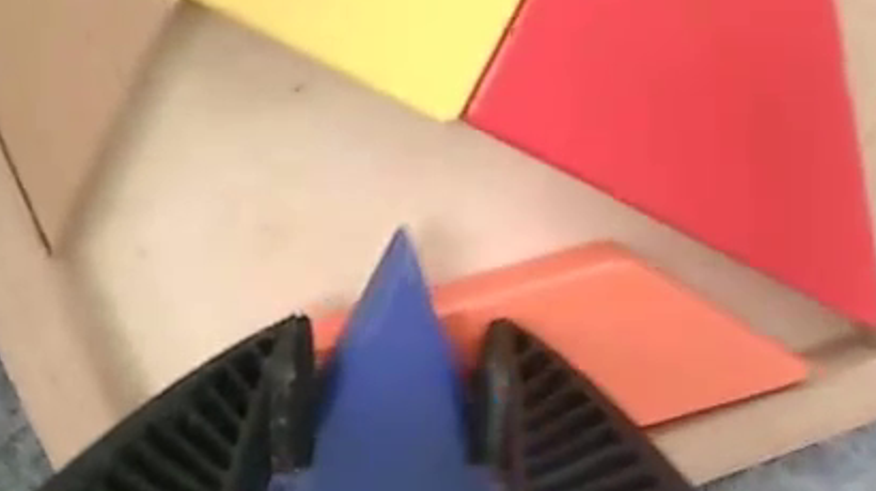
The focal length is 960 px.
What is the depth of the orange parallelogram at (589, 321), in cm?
13.5
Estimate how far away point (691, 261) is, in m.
0.133
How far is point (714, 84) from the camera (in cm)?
12.1
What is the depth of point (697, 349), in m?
0.130
